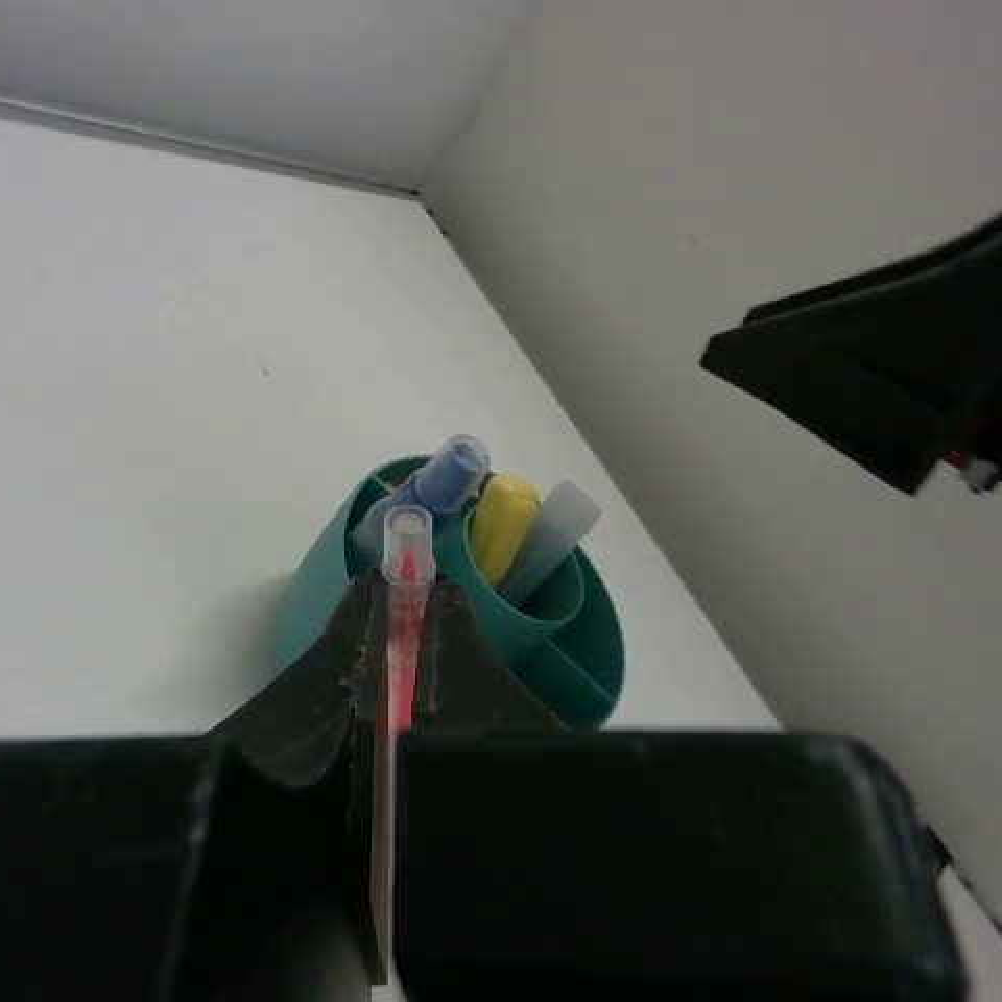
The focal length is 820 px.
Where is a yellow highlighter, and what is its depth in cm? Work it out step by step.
Position in the image: (510, 502)
Edge pixels: (475, 516), (522, 539)
Size in the image = sqrt((522 - 475)**2 + (539 - 516)**2) = 52 px
Physical size ~ 2.2 cm
Depth = focal length * physical size / size in the image = 820 * 2.2 / 52 = 34.7 cm
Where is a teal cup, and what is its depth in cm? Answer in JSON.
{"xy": [552, 662], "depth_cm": 35.8}
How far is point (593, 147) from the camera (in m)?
0.724
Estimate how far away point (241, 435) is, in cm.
46.7
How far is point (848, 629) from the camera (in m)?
0.616
